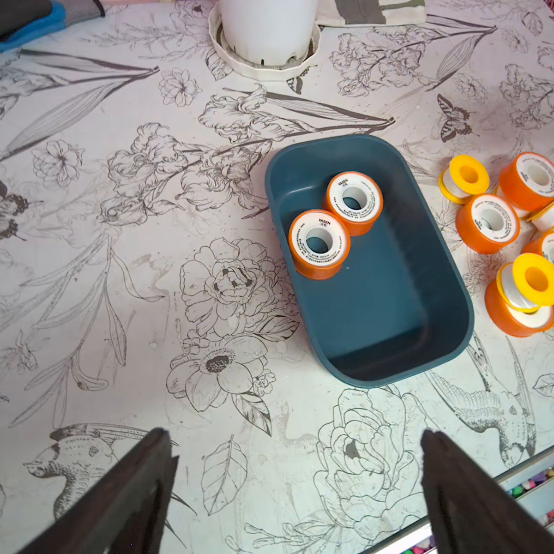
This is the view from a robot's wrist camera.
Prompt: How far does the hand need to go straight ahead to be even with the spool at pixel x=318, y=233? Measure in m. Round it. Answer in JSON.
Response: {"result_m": 0.28}

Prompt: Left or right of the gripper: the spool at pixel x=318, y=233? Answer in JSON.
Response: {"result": "right"}

